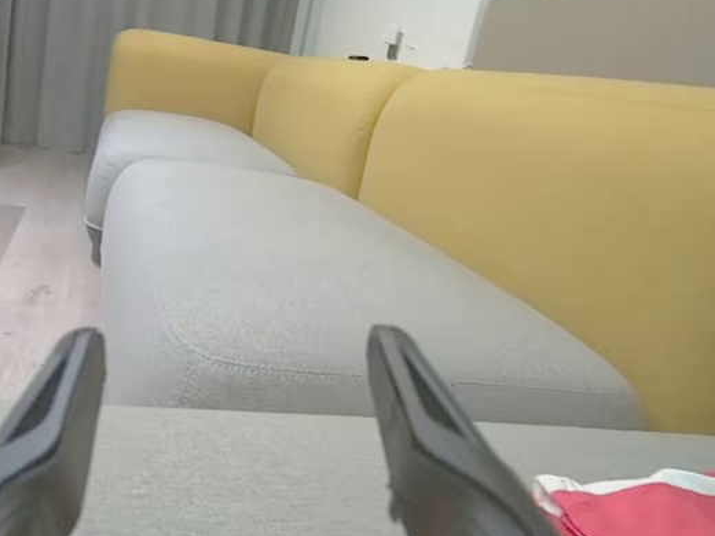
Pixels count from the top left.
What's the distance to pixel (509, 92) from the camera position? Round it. 128 centimetres
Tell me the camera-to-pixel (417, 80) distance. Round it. 163 centimetres
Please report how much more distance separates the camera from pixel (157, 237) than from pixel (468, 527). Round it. 84 centimetres
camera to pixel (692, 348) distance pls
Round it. 83 centimetres
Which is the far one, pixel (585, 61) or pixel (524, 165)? pixel (585, 61)
